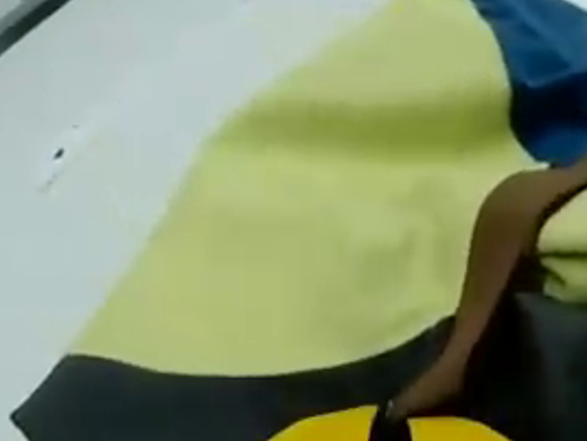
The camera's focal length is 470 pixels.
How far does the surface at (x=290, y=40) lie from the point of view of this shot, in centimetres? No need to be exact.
roughly 32 cm
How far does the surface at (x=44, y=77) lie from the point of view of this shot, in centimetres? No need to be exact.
roughly 48 cm
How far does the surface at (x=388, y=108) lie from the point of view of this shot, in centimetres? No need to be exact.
roughly 19 cm
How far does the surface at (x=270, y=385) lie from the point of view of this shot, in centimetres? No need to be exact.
roughly 14 cm
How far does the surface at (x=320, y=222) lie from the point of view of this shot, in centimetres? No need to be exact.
roughly 18 cm
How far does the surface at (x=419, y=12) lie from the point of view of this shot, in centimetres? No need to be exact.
roughly 21 cm
